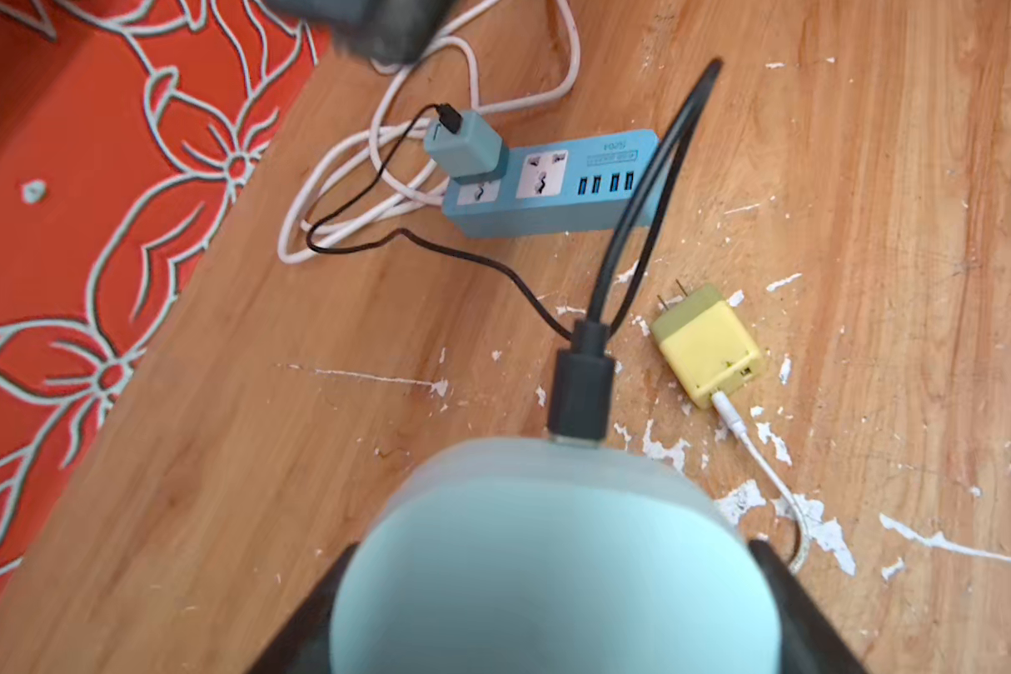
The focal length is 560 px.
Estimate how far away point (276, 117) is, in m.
0.670
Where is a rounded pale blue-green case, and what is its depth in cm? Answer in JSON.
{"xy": [552, 601], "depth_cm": 6.8}
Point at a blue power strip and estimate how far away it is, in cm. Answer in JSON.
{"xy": [552, 185], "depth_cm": 36.6}
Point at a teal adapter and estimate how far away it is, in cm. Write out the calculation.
Position in the image: (465, 146)
Endpoints: (426, 134), (505, 160)
Size in the image = √((505 − 426)² + (160 − 134)²) = 83 px
Actual size ≈ 5.4 cm
Distance from the camera = focal length × actual size / size in the image = 560 × 5.4 / 83 = 36.4 cm
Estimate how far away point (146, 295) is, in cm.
57.2
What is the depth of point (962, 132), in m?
0.296
